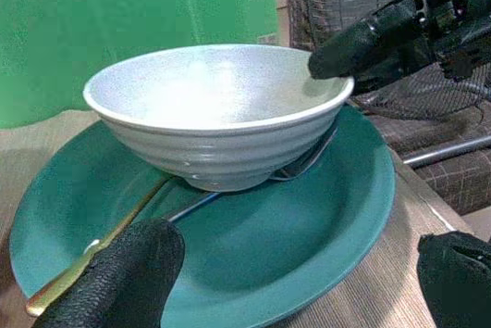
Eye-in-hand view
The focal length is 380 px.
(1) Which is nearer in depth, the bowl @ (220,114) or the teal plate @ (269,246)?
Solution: the teal plate
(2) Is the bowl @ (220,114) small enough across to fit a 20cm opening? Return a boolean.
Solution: true
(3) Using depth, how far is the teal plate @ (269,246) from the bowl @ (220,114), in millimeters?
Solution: roughly 109mm
